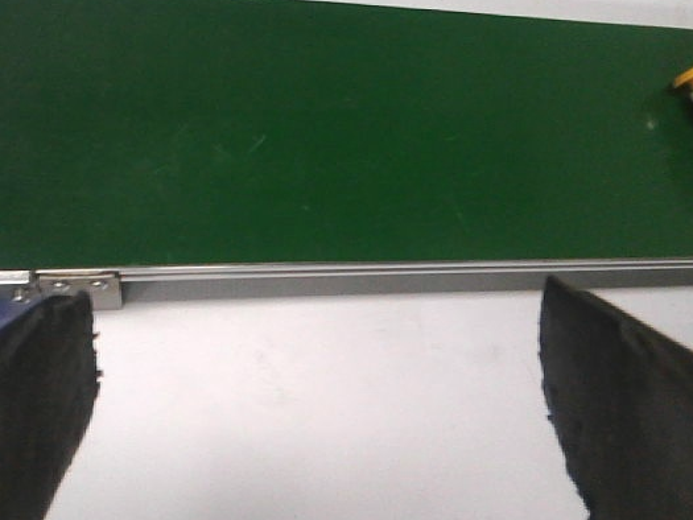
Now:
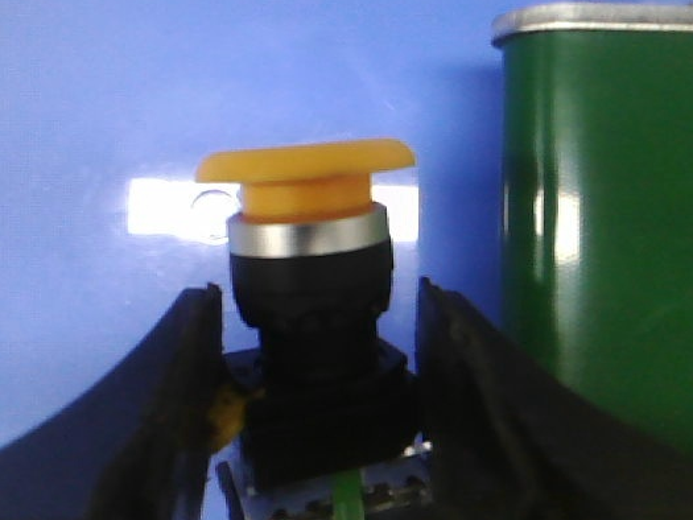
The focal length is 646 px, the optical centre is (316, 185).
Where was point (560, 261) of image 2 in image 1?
out of view
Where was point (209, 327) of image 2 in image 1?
on the gripper
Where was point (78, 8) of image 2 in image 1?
out of view
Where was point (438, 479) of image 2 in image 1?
on the gripper
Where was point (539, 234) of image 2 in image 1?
out of view
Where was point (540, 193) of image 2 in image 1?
out of view
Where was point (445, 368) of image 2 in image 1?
on the gripper
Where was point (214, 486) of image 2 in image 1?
out of view
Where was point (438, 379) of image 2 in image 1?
on the gripper
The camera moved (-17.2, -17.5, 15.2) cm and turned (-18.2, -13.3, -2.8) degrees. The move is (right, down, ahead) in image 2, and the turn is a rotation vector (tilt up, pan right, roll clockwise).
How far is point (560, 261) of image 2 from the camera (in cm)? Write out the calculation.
Same point in image 1: out of view, so can't triangulate
Depth by eye ≈ 14.1 cm
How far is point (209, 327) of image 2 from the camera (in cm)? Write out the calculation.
Same point in image 1: it moves with the camera, so can't triangulate
Depth by eye ≈ 11.1 cm
